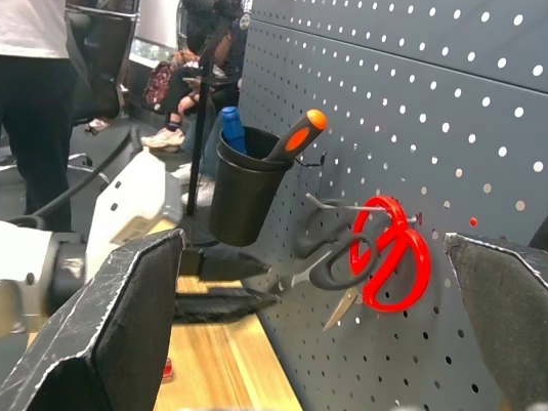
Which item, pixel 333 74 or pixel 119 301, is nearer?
pixel 119 301

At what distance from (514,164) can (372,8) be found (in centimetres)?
19.7

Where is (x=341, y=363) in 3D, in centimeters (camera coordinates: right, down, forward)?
(6.9, 16.0, 40.9)

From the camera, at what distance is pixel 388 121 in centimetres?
33.1

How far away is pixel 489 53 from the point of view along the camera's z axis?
24.4 cm

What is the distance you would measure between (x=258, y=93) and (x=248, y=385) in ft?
1.31

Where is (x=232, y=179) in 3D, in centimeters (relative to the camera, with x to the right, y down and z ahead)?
(-4.3, -2.6, 41.6)

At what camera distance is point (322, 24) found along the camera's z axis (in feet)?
1.42

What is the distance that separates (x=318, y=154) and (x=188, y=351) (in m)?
0.29

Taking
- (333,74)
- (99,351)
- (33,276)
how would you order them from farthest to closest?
(333,74)
(33,276)
(99,351)

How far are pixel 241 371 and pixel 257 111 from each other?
36.4 centimetres

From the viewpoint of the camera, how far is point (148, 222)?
0.778ft

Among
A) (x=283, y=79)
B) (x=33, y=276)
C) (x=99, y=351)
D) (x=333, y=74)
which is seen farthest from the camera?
(x=283, y=79)

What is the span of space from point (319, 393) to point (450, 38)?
0.38 metres

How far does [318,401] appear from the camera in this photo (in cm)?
45.1

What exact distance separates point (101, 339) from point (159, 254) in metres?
0.03

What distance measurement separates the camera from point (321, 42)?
43.4cm

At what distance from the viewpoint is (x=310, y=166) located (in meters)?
0.46

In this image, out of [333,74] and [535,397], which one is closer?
[535,397]

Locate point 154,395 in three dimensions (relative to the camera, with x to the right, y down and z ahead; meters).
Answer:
(-0.023, 0.037, 0.080)

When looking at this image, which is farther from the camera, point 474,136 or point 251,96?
point 251,96

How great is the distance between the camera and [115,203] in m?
0.26

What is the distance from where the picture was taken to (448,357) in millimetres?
285
